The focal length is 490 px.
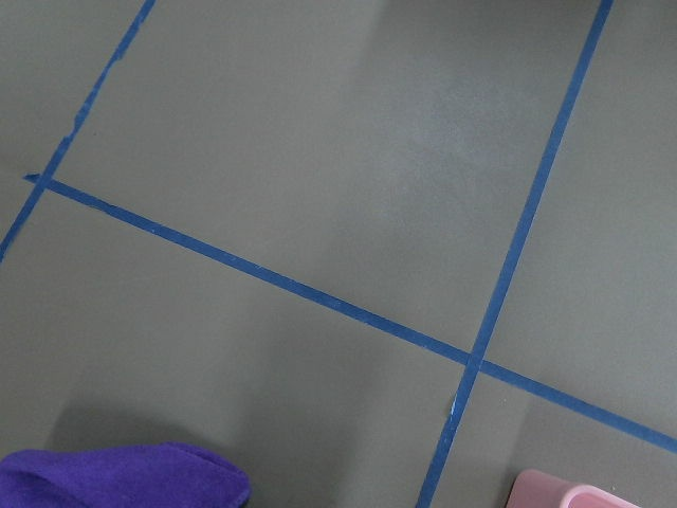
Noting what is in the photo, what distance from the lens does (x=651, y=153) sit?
1.368ft

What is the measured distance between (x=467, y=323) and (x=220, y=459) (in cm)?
21.7

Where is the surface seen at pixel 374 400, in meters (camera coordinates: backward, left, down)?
(-0.380, -0.027, 0.115)

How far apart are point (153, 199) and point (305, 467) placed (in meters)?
0.253

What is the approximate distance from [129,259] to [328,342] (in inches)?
7.12

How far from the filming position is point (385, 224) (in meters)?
0.411

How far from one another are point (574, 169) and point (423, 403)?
0.768 feet

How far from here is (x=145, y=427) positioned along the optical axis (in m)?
0.382

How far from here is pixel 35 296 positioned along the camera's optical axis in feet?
1.333

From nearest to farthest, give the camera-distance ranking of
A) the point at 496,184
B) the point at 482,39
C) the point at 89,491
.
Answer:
the point at 89,491
the point at 496,184
the point at 482,39

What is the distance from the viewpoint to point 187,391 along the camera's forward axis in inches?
15.23

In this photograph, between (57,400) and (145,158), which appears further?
(145,158)

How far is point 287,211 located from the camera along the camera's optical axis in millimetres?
416

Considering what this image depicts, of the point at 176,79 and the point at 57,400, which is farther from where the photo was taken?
the point at 176,79

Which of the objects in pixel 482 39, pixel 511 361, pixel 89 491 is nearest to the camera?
pixel 89 491

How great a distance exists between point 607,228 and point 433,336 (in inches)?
6.75

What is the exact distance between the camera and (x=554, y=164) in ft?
1.370

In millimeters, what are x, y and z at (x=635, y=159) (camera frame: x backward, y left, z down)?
(-416, -252, -79)

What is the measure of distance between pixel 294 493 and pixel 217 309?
0.154m

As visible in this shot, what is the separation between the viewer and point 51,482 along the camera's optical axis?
31.9 cm

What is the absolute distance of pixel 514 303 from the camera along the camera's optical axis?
0.393 meters

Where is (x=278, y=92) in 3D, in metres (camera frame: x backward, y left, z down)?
(-0.441, 0.055, -0.144)

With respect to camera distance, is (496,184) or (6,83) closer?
(496,184)
